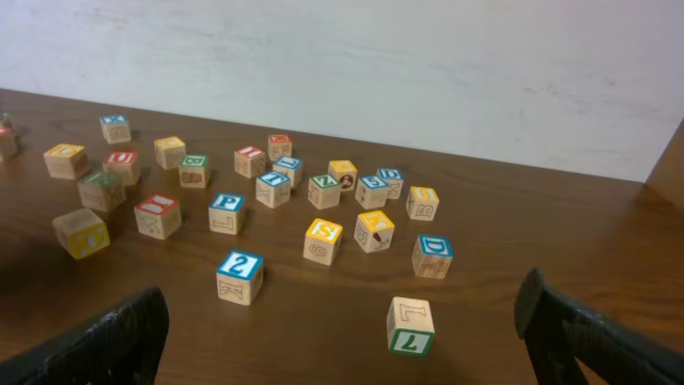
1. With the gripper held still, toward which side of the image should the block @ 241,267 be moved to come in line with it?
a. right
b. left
a. right
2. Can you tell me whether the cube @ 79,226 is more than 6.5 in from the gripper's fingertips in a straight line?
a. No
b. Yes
b. Yes
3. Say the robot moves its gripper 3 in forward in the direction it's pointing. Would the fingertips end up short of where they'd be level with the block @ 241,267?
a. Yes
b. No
a. Yes
